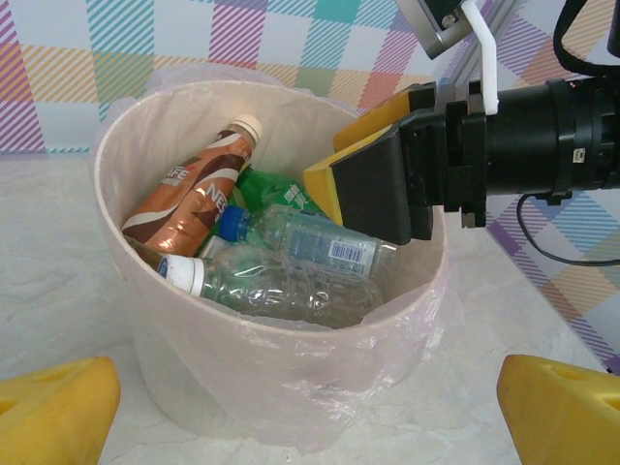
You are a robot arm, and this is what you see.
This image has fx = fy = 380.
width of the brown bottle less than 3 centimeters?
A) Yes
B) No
B

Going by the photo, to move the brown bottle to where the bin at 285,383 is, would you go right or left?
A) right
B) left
A

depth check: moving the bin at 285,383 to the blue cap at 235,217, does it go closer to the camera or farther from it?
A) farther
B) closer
A

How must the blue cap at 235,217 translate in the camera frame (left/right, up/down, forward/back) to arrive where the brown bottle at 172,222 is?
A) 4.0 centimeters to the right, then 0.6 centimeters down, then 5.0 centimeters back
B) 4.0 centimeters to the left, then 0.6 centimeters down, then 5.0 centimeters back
B

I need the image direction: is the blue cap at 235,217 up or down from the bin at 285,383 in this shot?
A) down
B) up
B

